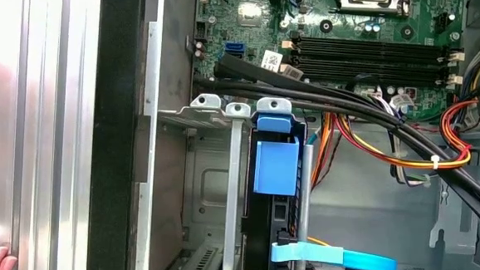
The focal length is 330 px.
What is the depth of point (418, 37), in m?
0.301
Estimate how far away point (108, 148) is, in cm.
14.8
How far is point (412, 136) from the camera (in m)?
0.240
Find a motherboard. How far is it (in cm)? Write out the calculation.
Pixel: (337, 21)
Edges: (195, 37), (460, 37)
Span in pixels = 460 − 195 = 265 px
Physical span ≈ 24.2 cm
Depth = focal length × physical span / span in pixels = 330 × 24.2 / 265 = 30.1 cm
